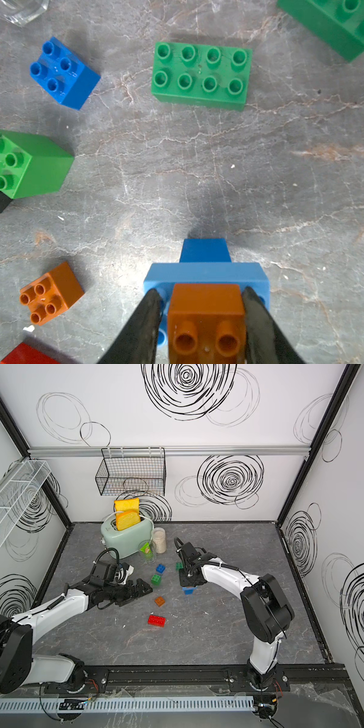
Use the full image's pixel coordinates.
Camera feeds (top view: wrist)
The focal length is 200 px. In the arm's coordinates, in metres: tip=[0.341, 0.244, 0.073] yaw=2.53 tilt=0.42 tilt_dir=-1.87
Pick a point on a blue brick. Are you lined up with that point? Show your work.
Blue brick: pixel (204, 250)
Spot straight below the gripper: (201, 297)
Gap right in the image ≈ -0.003 m
Gap up in the image ≈ 0.001 m
Image right, in the arm's axes = (cos(yaw), sin(yaw)) = (cos(2.53), sin(2.53)) = (-0.819, 0.574)
Image up, in the arm's axes = (-sin(yaw), cos(yaw)) = (-0.574, -0.819)
Move = gap right × image right + gap up × image up = -0.003 × (-0.819, 0.574) + 0.001 × (-0.574, -0.819) = (0.002, -0.003) m
Goal = tip + move = (0.341, 0.244) + (0.002, -0.003) = (0.343, 0.241) m
Distance to move = √(0.002² + (-0.003)²) = 0.004 m
Lined up (within 0.02 m)? 0.004 < 0.02, so yes
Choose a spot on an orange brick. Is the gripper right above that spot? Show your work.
Orange brick: pixel (206, 311)
Spot straight below the gripper: (201, 297)
Gap right in the image ≈ 0.004 m
Gap up in the image ≈ 0.003 m
Image right, in the arm's axes = (cos(yaw), sin(yaw)) = (cos(2.53), sin(2.53)) = (-0.819, 0.574)
Image up, in the arm's axes = (-sin(yaw), cos(yaw)) = (-0.574, -0.819)
Move = gap right × image right + gap up × image up = 0.004 × (-0.819, 0.574) + 0.003 × (-0.574, -0.819) = (-0.005, 0.000) m
Goal = tip + move = (0.341, 0.244) + (-0.005, 0.000) = (0.336, 0.244) m
Distance to move = √((-0.005)² + 0.000²) = 0.005 m
Lined up (within 0.02 m)? 0.005 < 0.02, so yes
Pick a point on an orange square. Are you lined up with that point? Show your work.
Orange square: pixel (51, 294)
Spot straight below the gripper: (201, 297)
Gap right in the image ≈ -0.124 m
Gap up in the image ≈ -0.037 m
Image right, in the arm's axes = (cos(yaw), sin(yaw)) = (cos(2.53), sin(2.53)) = (-0.819, 0.574)
Image up, in the arm's axes = (-sin(yaw), cos(yaw)) = (-0.574, -0.819)
Move = gap right × image right + gap up × image up = -0.124 × (-0.819, 0.574) + (-0.037) × (-0.574, -0.819) = (0.123, -0.041) m
Goal = tip + move = (0.341, 0.244) + (0.123, -0.041) = (0.464, 0.203) m
Distance to move = √(0.123² + (-0.041)²) = 0.130 m
Lined up (within 0.02 m)? 0.130 ≥ 0.02, so no
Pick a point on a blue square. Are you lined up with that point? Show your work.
Blue square: pixel (63, 72)
Spot straight below the gripper: (201, 297)
Gap right in the image ≈ -0.105 m
Gap up in the image ≈ 0.118 m
Image right, in the arm's axes = (cos(yaw), sin(yaw)) = (cos(2.53), sin(2.53)) = (-0.819, 0.574)
Image up, in the arm's axes = (-sin(yaw), cos(yaw)) = (-0.574, -0.819)
Move = gap right × image right + gap up × image up = -0.105 × (-0.819, 0.574) + 0.118 × (-0.574, -0.819) = (0.018, -0.157) m
Goal = tip + move = (0.341, 0.244) + (0.018, -0.157) = (0.359, 0.087) m
Distance to move = √(0.018² + (-0.157)²) = 0.158 m
Lined up (within 0.02 m)? 0.158 ≥ 0.02, so no
